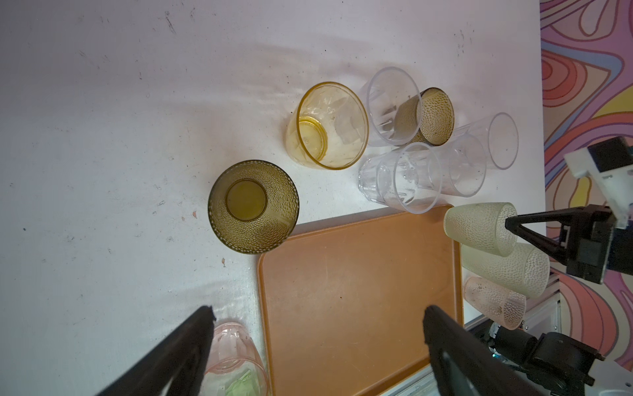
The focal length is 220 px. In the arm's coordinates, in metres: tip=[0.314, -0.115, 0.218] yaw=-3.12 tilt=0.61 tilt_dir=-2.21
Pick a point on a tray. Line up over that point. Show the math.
Tray: at (350, 282)
Spot straight below the gripper: (266, 257)
Error right in the image ≈ 0.146 m
Error up in the image ≈ -0.075 m
Image right, in the arm's axes = (cos(yaw), sin(yaw)) = (cos(-3.12), sin(-3.12)) = (-1.000, -0.022)
Image up, in the arm's axes = (-sin(yaw), cos(yaw)) = (0.022, -1.000)
Move = error right · image right + error up · image up = 0.146 · (-1.000, -0.022) + (-0.075) · (0.022, -1.000) = (-0.148, 0.072) m
New position = tip + move = (0.314, -0.115) + (-0.148, 0.072) = (0.166, -0.043) m
Length of the move = √((-0.148)² + 0.072²) = 0.165 m
Lined up before the move (within 0.02 m)? 0.165 ≥ 0.02, so no
